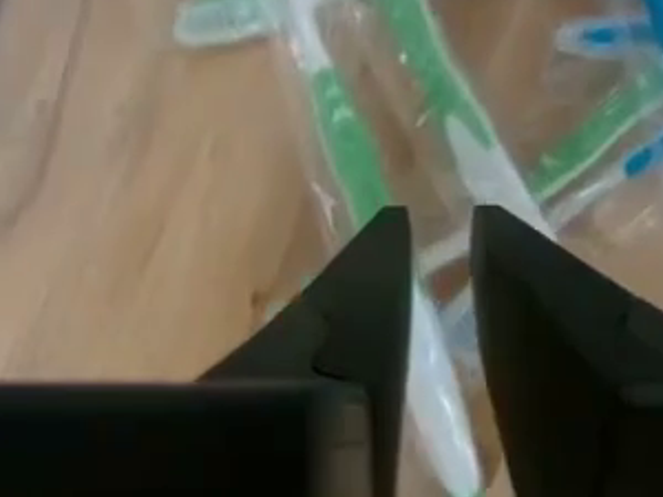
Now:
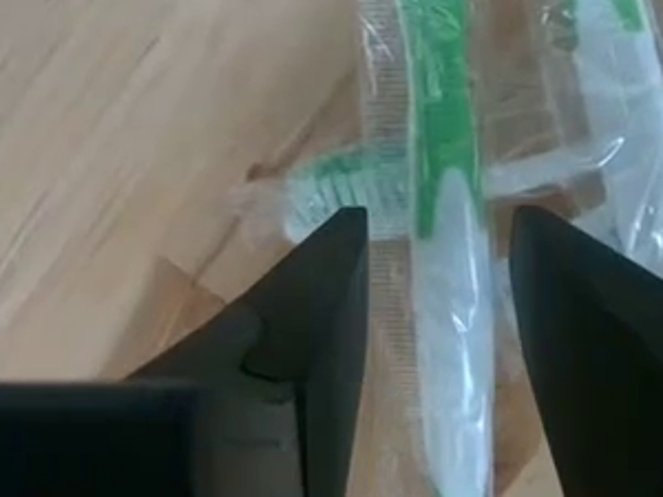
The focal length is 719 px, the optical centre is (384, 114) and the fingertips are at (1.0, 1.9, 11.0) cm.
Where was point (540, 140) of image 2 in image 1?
[446, 229]
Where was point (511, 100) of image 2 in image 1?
[421, 207]
